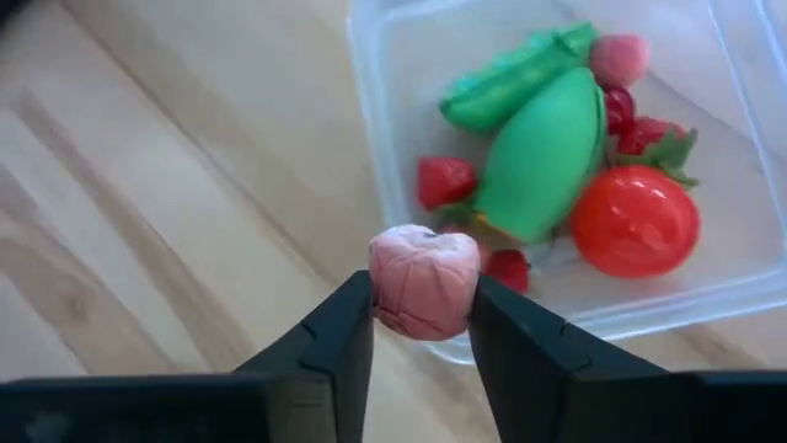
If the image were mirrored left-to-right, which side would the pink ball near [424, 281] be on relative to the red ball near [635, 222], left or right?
right

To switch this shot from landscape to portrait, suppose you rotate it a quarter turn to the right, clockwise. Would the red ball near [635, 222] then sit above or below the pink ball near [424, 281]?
below

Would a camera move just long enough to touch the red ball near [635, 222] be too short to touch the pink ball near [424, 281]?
no

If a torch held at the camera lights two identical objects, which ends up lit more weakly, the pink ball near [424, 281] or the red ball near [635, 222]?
the red ball

